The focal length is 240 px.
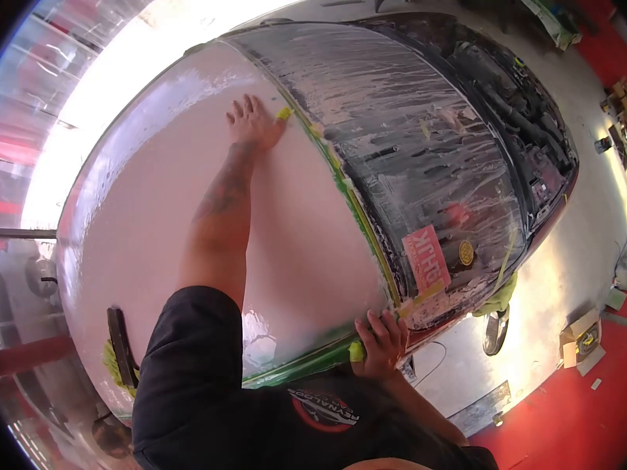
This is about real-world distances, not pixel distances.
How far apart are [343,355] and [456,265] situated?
331 mm

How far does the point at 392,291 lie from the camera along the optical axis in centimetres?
41.9

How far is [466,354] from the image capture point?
1.581 metres

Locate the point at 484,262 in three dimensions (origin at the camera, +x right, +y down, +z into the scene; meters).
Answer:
(0.467, 0.074, 0.539)

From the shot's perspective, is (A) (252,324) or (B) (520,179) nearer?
(A) (252,324)

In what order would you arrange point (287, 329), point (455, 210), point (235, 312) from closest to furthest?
point (235, 312)
point (287, 329)
point (455, 210)

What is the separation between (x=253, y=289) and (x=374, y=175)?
1.057ft

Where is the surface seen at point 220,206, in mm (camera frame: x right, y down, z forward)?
(-121, -37, 295)

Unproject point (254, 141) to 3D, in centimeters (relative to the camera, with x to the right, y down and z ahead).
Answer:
(-10.7, -17.0, 40.7)

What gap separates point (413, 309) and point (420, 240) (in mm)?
142

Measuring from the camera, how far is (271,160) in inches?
17.83

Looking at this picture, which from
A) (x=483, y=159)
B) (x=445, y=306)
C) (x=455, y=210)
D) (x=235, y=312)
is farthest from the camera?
(x=483, y=159)

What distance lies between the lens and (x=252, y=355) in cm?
40.8

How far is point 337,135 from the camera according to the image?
473 millimetres

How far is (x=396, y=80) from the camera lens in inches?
25.16

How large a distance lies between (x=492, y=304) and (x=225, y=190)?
0.796 m

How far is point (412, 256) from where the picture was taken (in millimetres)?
453

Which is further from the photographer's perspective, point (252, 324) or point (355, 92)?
point (355, 92)

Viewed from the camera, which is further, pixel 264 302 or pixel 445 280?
pixel 445 280

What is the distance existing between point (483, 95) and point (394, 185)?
3.332 feet

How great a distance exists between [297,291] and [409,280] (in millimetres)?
217

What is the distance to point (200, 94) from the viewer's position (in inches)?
19.21

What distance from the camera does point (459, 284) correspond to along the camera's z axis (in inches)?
19.34
